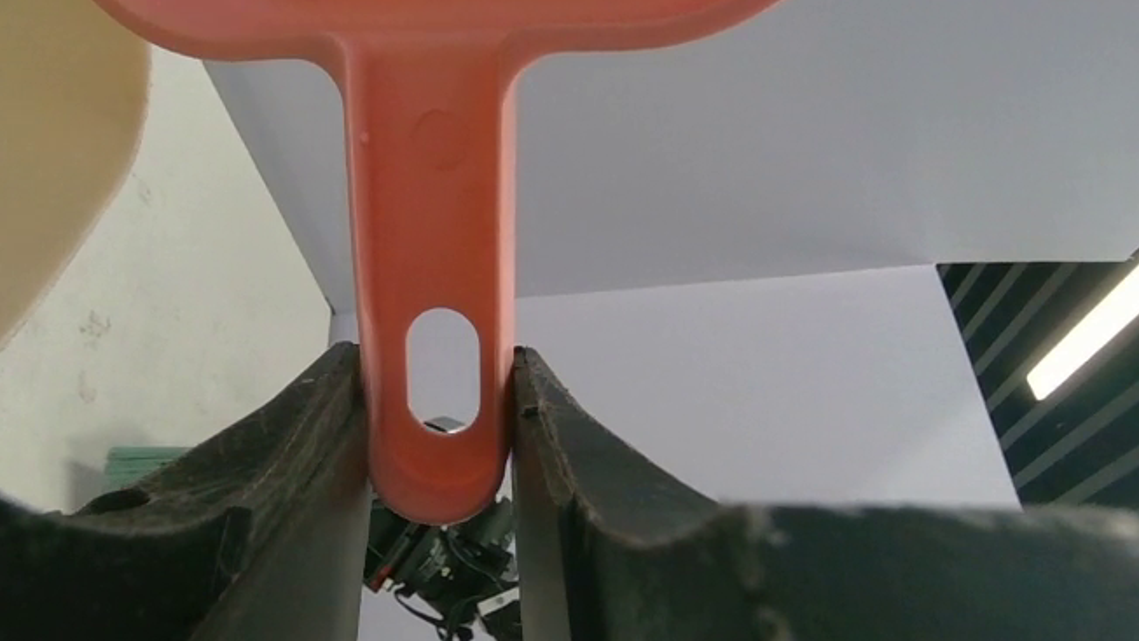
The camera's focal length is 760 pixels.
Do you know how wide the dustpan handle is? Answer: 0.025m
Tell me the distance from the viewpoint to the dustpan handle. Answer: 0.113m
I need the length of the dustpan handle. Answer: 0.078m
